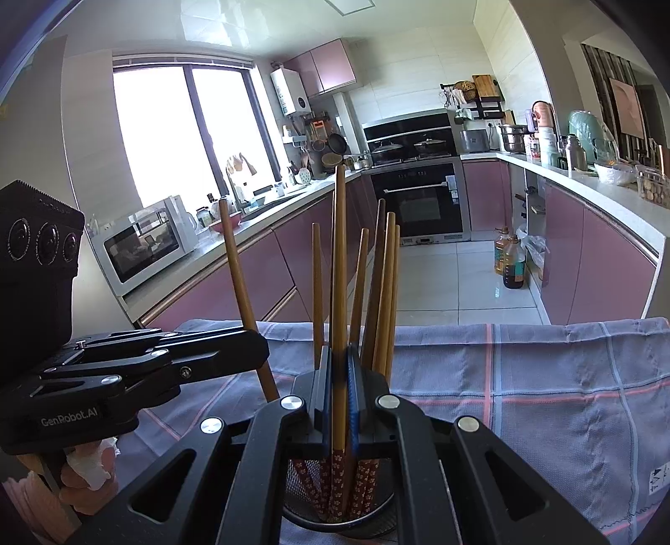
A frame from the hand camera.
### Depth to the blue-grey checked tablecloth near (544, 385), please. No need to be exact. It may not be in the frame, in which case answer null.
18 cm

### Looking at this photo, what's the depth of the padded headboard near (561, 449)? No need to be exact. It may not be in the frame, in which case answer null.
null

